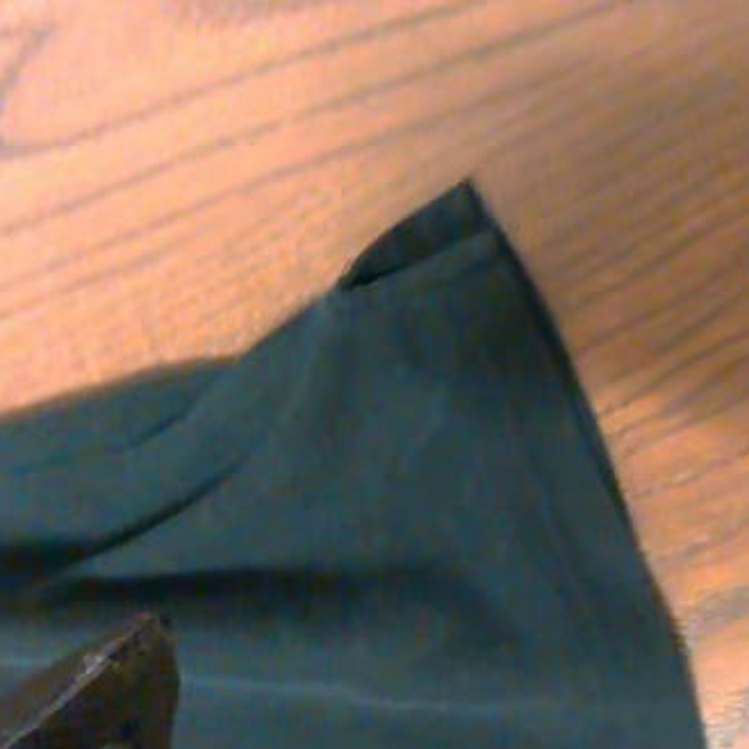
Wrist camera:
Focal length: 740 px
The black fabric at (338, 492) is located 11.7 cm from the end effector's fingertips.
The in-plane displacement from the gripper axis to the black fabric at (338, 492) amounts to 4.0 cm left and 3.6 cm down.
